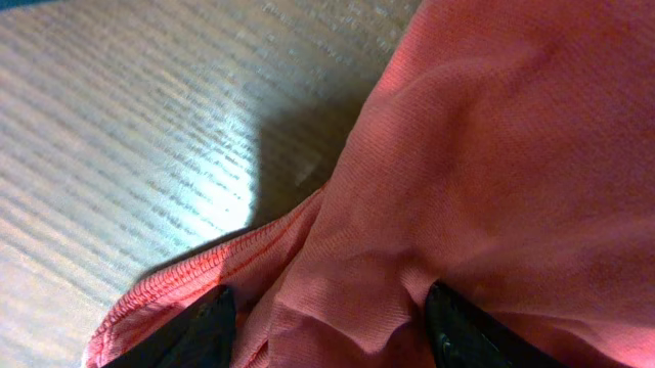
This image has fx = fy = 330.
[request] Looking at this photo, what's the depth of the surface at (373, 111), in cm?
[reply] I'd estimate 8.2 cm.
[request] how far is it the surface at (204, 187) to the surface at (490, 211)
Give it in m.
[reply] That's roughly 0.079 m.
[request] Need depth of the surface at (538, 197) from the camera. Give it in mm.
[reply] I'd say 83 mm.
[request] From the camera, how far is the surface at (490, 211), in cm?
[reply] Around 8.6 cm.
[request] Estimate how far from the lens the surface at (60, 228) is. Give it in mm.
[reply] Roughly 103 mm from the viewpoint.
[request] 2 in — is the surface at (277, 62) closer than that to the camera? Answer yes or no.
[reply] no
